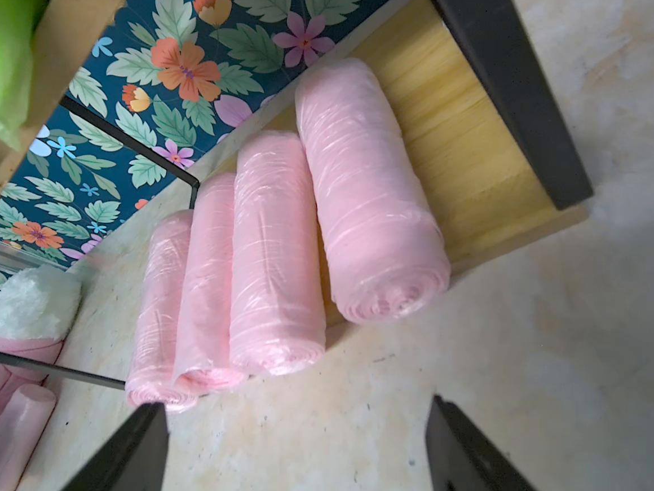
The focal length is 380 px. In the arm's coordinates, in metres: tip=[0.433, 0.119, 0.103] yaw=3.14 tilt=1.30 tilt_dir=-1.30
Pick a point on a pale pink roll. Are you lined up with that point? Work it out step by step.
Pale pink roll: pixel (389, 270)
Spot straight below the gripper: (456, 474)
Error right in the picture ≈ 0.014 m, ignoring height (the point only appears left of the landing spot because of the viewpoint)
Error up in the picture ≈ 0.056 m
Picture right, in the arm's axes = (cos(yaw), sin(yaw)) = (cos(3.14), sin(3.14)) = (-1.000, 0.002)
Picture up, in the arm's axes = (-sin(yaw), cos(yaw)) = (-0.002, -1.000)
Move = error right * picture right + error up * picture up = 0.014 * (-1.000, 0.002) + 0.056 * (-0.002, -1.000) = (-0.014, -0.056) m
Target = tip + move = (0.433, 0.119) + (-0.014, -0.056) = (0.419, 0.063) m
Length of the move = sqrt((-0.014)^2 + (-0.056)^2) = 0.058 m
Lined up (within 0.02 m)? 0.058 >= 0.02, so no
